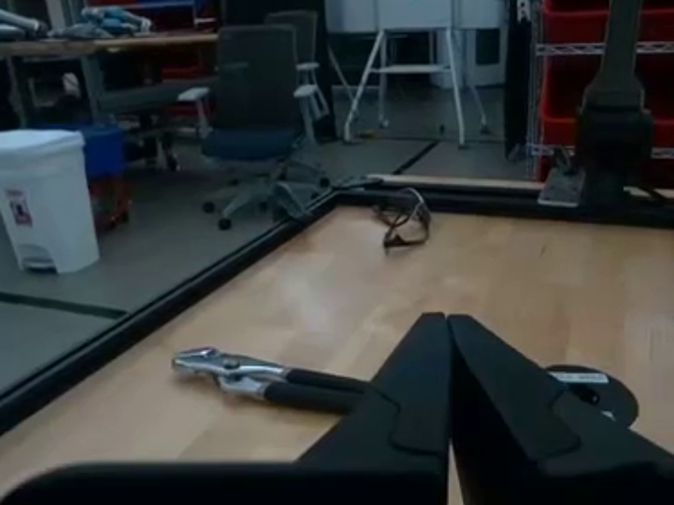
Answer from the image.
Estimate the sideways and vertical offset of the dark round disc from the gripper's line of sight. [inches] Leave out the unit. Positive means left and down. [-4.3, 5.9]
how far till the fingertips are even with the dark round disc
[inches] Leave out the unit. 8.4
